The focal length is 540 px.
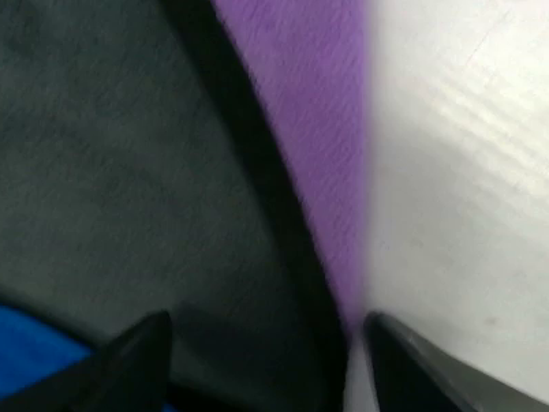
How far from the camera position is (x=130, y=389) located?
0.10 meters

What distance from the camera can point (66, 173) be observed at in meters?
0.16

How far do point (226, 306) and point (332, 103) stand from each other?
66mm

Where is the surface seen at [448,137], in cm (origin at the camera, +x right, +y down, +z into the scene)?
(4.5, -1.8, 14.1)

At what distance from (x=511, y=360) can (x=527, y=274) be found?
26mm

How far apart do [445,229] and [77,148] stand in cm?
10.5

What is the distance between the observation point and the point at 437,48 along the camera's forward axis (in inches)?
5.40

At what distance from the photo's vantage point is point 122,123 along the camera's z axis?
15.1 cm

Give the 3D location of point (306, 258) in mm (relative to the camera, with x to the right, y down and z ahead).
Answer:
(9, 15, 148)

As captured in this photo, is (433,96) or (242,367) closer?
(433,96)

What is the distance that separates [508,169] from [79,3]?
4.71 inches

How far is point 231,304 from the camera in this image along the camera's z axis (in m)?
0.16

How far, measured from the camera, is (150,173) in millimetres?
152

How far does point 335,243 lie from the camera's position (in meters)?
0.15

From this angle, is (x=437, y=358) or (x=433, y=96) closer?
(x=437, y=358)

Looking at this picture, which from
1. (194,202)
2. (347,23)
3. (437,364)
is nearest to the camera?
(437,364)

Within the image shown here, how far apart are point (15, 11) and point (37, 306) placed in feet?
0.28

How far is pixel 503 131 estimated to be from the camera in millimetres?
138

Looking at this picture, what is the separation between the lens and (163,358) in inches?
5.28

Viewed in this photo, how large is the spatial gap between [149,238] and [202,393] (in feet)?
0.17

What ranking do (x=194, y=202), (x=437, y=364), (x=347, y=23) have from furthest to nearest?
(x=194, y=202) > (x=347, y=23) > (x=437, y=364)

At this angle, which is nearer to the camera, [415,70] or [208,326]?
[415,70]

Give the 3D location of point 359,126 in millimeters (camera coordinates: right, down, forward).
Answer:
(21, -20, 137)
